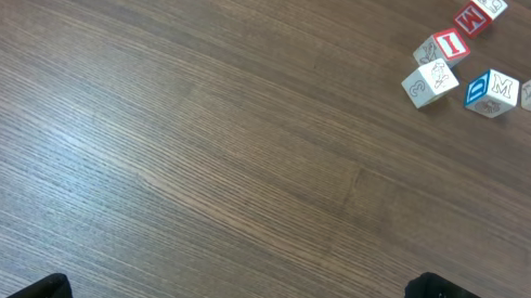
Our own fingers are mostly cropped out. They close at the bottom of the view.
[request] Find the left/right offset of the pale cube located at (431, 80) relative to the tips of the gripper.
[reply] 6.6 inches to the right.
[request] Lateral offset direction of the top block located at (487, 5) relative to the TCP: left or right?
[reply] Right.
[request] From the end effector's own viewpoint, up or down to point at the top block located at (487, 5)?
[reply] Up.
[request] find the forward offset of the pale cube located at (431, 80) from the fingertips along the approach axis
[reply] ~9.7 inches.
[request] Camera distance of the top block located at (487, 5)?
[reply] ~13.8 inches.
